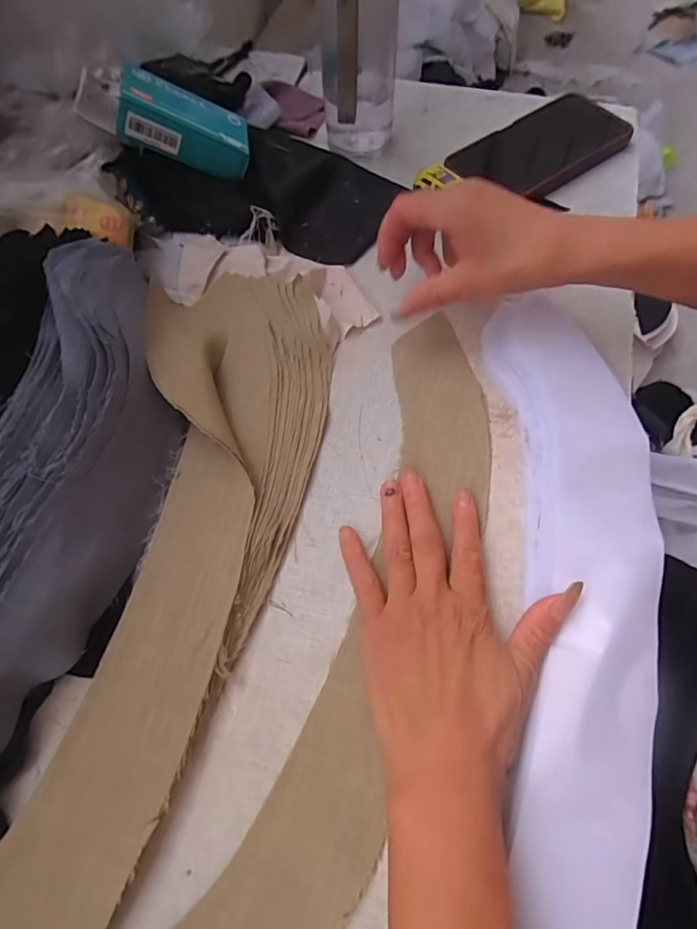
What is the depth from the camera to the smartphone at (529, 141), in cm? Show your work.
Opposite edges: (444, 164), (633, 131)
Physical span across the line of sight ≈ 17.2 cm
Apparent span = √((633 - 444)² + (164 - 131)²) = 192 px
Focal length ≈ 480 px
Distance from the camera = focal length · physical span / apparent span = 480 · 17.2 / 192 = 43.0 cm
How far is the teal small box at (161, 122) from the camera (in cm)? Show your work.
Opposite edges: (79, 80), (249, 161)
Physical span across the line of sight ≈ 15.4 cm
Apparent span = √((249 - 79)² + (161 - 80)²) = 188 px
Distance from the camera = focal length · physical span / apparent span = 480 · 15.4 / 188 = 39.3 cm
